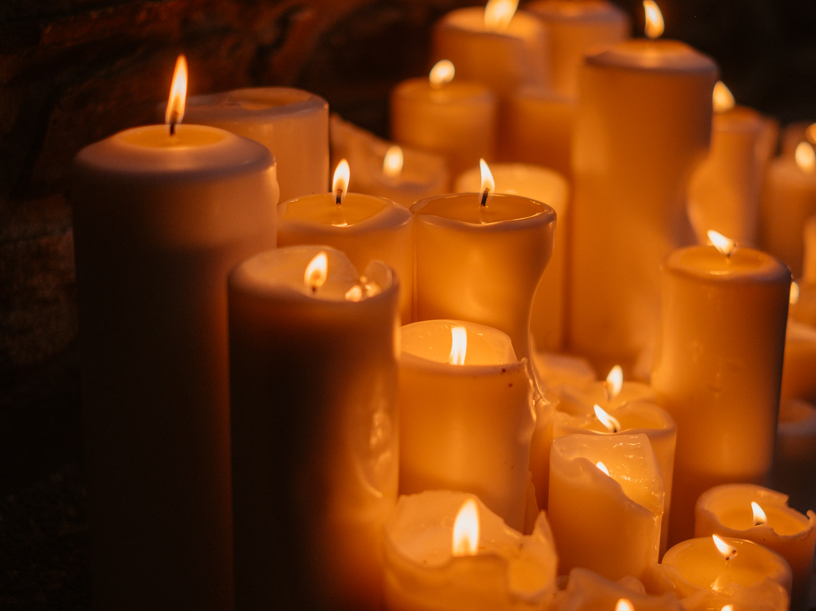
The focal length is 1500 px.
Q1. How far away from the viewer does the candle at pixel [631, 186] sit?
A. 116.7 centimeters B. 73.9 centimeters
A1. B

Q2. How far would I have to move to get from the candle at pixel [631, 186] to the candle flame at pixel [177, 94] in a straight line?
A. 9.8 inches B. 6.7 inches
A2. A

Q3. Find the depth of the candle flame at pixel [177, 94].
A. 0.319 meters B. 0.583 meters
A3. B

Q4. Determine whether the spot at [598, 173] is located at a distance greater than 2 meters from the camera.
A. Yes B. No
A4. B

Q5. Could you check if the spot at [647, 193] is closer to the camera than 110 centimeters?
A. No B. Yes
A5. B

